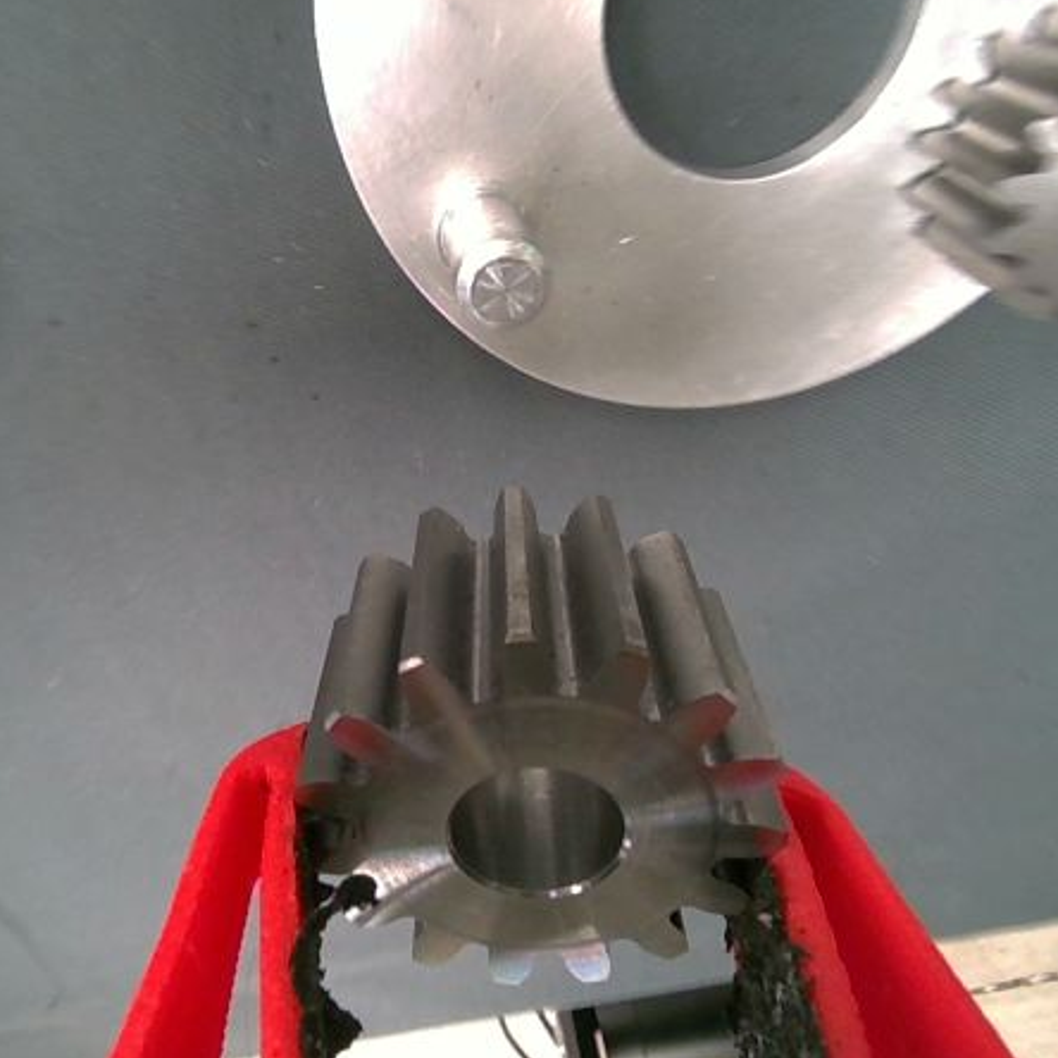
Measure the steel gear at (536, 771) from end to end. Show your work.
Actual span ≈ 4.6 cm
Opposite edges: (447, 515), (607, 972)
Span in pixels = sqrt((607 - 447)^2 + (972 - 515)^2) = 484 px
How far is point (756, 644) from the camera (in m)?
0.24
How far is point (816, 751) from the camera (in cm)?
26.7
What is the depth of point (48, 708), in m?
0.23
